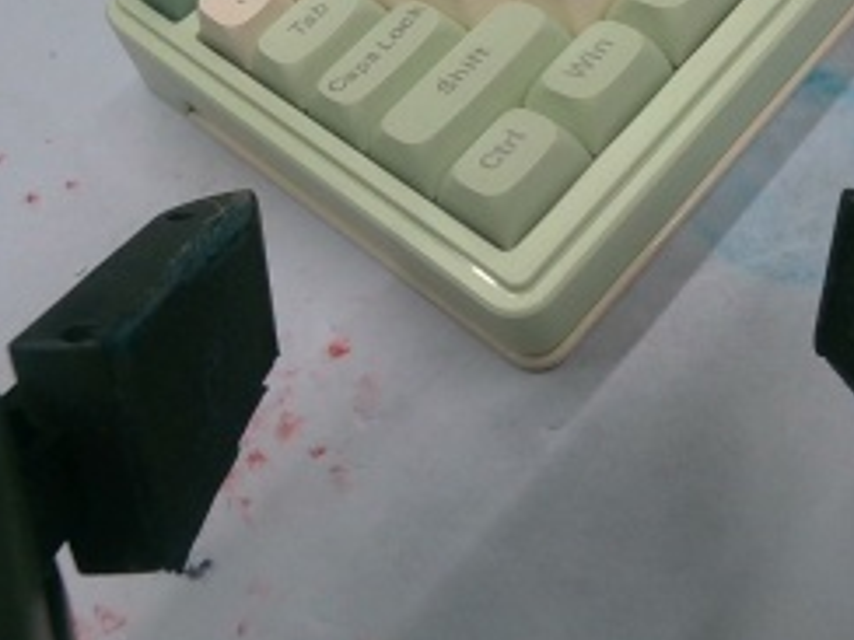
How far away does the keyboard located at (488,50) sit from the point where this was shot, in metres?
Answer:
0.140
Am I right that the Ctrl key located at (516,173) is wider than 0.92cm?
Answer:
Yes.
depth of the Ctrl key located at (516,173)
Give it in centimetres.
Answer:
12.6
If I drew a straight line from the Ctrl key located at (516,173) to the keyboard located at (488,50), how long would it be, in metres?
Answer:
0.029
